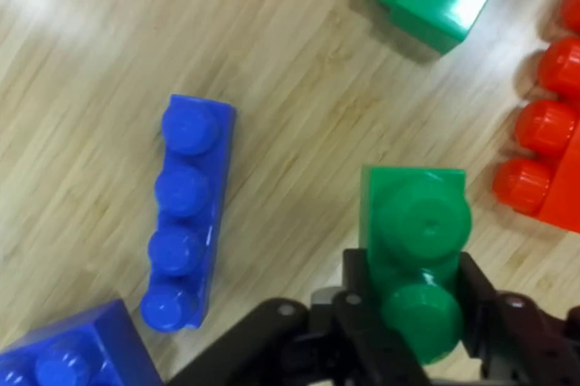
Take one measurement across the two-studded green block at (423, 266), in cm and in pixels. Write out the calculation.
Actual span ≈ 3.0 cm
Endpoints: (367, 261), (457, 269)
Apparent span = √((457 − 367)² + (269 − 261)²) = 90 px
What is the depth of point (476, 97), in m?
0.255
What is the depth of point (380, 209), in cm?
14.7
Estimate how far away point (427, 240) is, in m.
0.138
